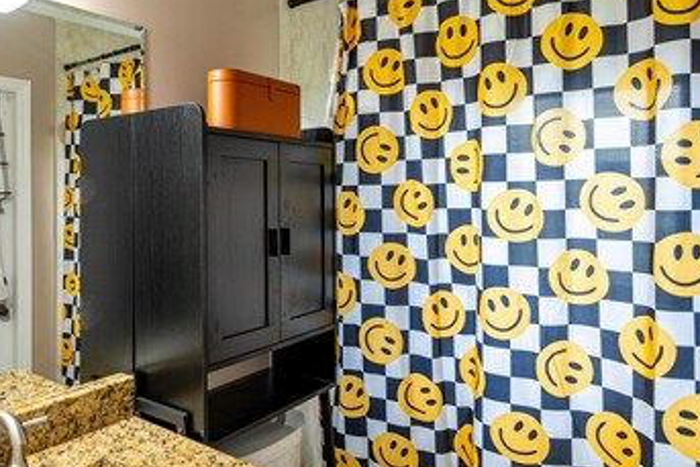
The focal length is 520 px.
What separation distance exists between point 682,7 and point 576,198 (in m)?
0.54

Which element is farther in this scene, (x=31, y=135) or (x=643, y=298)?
(x=643, y=298)

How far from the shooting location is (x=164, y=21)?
145 centimetres

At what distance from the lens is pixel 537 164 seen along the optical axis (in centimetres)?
168

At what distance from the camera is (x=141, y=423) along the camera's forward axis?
1.20 m

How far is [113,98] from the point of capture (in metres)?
1.29

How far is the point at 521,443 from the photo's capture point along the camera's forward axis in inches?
68.8

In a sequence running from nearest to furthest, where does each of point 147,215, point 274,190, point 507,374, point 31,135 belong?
1. point 31,135
2. point 147,215
3. point 274,190
4. point 507,374

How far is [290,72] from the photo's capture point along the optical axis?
2034mm

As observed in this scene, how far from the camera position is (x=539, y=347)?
5.62ft

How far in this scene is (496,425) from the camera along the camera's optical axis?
177cm

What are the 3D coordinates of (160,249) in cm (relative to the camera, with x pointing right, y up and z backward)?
(-48, -4, -124)

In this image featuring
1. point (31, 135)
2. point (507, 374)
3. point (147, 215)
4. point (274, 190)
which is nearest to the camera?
point (31, 135)

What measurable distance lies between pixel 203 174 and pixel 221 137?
0.41 feet

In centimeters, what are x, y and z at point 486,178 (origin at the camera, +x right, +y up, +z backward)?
(40, 18, -175)

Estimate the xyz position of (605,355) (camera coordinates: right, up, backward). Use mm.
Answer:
(668, -330, -1643)

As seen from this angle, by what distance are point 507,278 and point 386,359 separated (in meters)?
0.49

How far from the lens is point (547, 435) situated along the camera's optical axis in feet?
5.64

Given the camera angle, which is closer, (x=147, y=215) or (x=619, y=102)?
(x=147, y=215)

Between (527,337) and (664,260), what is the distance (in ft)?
1.33

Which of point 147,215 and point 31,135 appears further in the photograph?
point 147,215

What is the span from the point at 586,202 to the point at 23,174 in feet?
4.88

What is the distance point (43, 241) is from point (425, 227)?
3.93 ft
